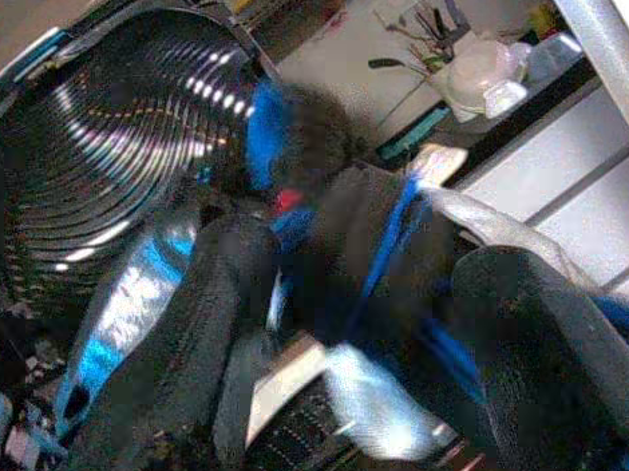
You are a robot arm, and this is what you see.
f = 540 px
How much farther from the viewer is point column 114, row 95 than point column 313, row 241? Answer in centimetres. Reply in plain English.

Subtracting the depth of point column 313, row 241 from that of point column 114, row 95 gives 56.0 centimetres.

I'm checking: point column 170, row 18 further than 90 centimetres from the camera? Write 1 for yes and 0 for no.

0

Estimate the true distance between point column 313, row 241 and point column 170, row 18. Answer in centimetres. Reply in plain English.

The Euclidean distance from point column 313, row 241 to point column 170, row 18 measures 63.3 centimetres.

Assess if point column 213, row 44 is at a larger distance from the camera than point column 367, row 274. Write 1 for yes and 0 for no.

1

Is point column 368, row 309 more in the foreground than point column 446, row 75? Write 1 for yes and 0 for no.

1

